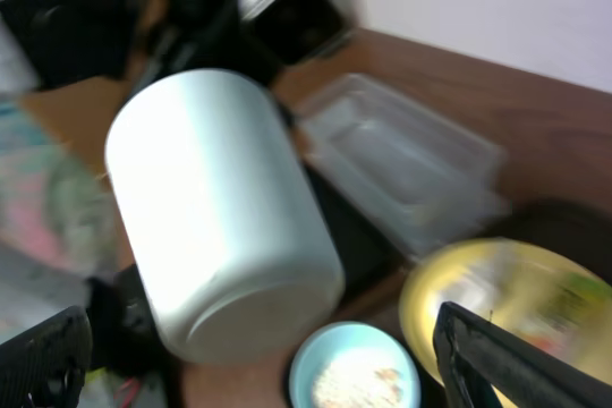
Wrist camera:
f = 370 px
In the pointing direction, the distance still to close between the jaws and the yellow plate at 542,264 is 251mm.
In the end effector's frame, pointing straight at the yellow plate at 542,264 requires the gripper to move down.
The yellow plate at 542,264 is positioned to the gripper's right.
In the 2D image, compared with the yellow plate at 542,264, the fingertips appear lower.
